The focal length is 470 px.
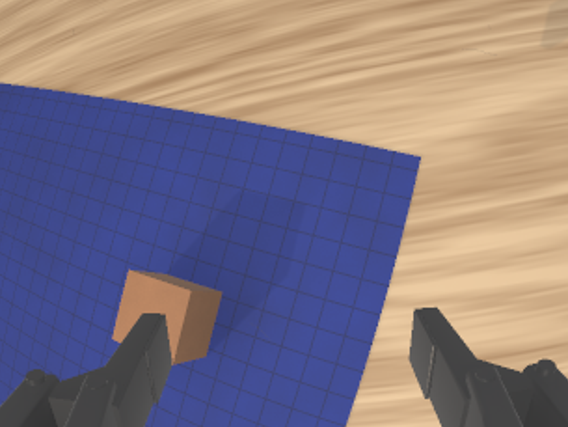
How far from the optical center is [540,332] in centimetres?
20.1

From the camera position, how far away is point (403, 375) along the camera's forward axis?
0.217m

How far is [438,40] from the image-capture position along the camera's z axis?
0.784 feet

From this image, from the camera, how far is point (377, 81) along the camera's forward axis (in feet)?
0.803

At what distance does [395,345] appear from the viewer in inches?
8.67

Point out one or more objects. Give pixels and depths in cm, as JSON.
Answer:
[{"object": "cube", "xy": [179, 310], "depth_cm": 21.3}]

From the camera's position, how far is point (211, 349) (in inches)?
9.62

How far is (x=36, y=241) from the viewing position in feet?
0.955
